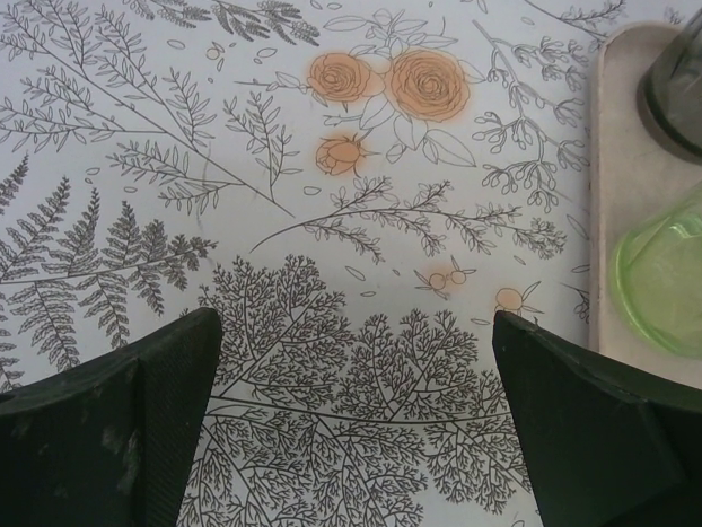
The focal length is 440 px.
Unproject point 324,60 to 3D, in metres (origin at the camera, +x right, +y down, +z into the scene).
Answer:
(-0.012, -0.093, 0.201)

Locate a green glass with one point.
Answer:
(672, 286)

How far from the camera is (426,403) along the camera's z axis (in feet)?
0.539

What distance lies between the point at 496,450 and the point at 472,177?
0.110m

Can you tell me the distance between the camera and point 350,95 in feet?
0.647

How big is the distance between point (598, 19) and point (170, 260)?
0.785 feet

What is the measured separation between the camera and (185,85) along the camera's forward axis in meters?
0.190

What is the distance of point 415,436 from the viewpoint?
6.33 inches

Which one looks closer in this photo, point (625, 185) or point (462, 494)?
point (462, 494)

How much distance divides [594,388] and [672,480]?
0.022 metres

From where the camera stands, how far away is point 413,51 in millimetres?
207

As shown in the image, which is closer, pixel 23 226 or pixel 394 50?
pixel 23 226

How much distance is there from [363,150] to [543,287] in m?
0.094

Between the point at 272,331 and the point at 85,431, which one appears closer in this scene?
the point at 85,431

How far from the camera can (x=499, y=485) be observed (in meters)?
0.159

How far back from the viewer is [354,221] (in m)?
0.180

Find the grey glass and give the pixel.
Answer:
(684, 81)

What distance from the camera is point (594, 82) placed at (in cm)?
20.1

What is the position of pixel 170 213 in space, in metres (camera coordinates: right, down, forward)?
(-0.071, -0.020, 0.174)
